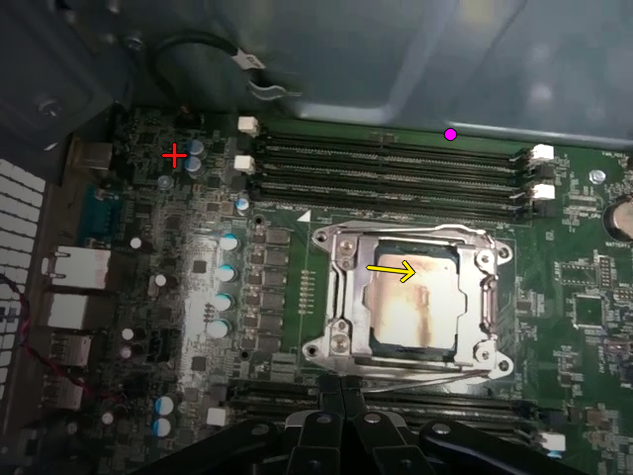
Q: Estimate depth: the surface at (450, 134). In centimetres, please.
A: 21.0 centimeters
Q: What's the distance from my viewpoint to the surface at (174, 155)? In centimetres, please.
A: 20.3 centimeters
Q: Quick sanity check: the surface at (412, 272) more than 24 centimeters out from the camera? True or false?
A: False
